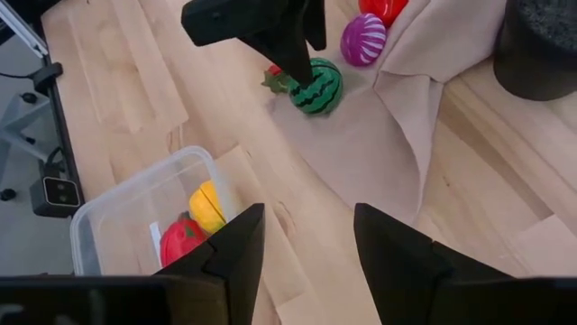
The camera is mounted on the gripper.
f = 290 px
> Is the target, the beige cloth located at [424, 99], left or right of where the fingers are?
right
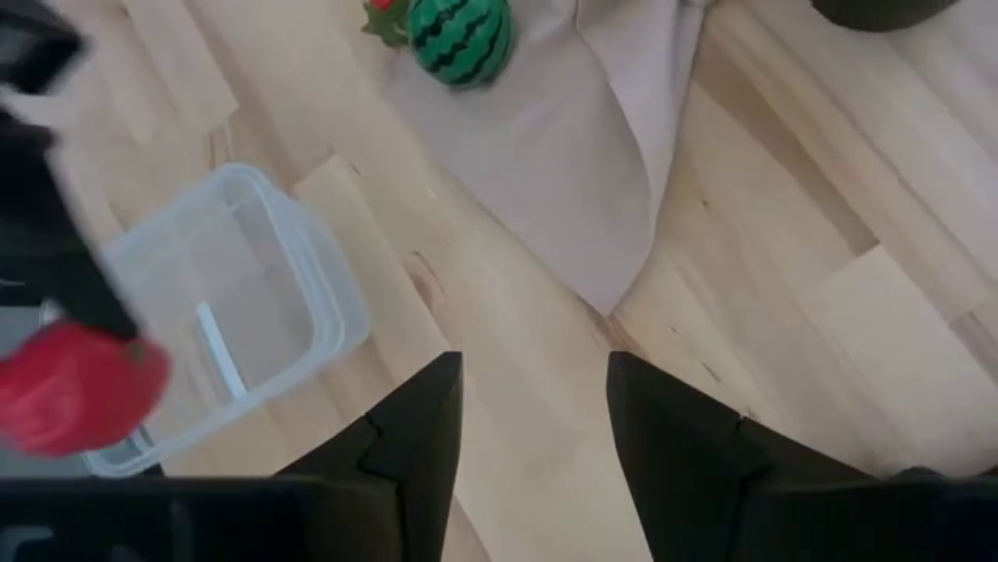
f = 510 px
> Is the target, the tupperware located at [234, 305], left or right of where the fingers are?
left
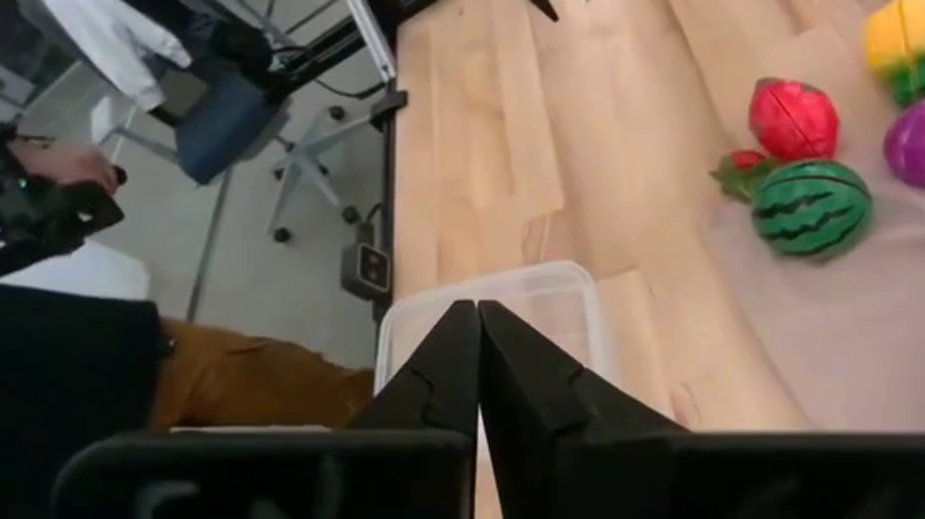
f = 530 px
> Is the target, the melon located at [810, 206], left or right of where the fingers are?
right
